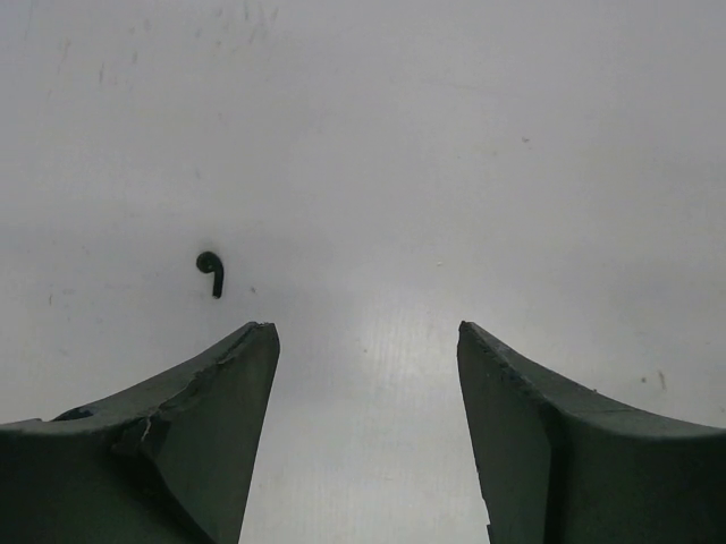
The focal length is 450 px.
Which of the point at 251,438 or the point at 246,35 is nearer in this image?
the point at 251,438

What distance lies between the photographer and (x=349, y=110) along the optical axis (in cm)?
33.0

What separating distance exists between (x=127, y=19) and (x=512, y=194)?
0.309 metres

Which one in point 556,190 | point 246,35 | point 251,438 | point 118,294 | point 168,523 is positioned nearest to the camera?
point 168,523

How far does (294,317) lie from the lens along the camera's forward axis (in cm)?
31.2

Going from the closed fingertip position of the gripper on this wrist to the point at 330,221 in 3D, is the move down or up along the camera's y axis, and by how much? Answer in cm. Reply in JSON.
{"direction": "up", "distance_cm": 5.8}

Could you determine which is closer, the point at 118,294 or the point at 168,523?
the point at 168,523

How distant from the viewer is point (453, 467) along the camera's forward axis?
1.044 ft

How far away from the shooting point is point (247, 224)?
0.313m

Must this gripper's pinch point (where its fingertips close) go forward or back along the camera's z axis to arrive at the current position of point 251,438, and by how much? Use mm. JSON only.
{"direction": "back", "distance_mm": 26}

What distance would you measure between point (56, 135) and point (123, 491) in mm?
325

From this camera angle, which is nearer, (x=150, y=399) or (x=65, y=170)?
(x=150, y=399)

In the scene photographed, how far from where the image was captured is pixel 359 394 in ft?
1.030

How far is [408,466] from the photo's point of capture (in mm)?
314

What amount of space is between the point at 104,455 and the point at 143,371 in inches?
10.65

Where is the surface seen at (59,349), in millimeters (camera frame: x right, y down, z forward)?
(-201, 48, 291)

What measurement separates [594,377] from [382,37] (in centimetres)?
30.6

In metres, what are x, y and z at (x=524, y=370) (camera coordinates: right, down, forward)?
(0.036, 0.021, 0.099)

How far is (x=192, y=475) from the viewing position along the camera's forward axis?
83 millimetres

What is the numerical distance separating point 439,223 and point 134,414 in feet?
0.929

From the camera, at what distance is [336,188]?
0.324 m

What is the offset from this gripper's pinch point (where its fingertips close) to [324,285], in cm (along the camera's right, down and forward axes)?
(-2.7, -1.2, 16.8)

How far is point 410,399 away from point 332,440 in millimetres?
61

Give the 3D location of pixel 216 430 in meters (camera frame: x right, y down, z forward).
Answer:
(-0.032, 0.033, 0.095)

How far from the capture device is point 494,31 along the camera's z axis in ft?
1.148

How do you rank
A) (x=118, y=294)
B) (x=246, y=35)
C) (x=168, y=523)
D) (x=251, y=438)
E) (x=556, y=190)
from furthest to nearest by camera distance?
(x=556, y=190), (x=246, y=35), (x=118, y=294), (x=251, y=438), (x=168, y=523)

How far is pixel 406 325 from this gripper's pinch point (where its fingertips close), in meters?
0.176
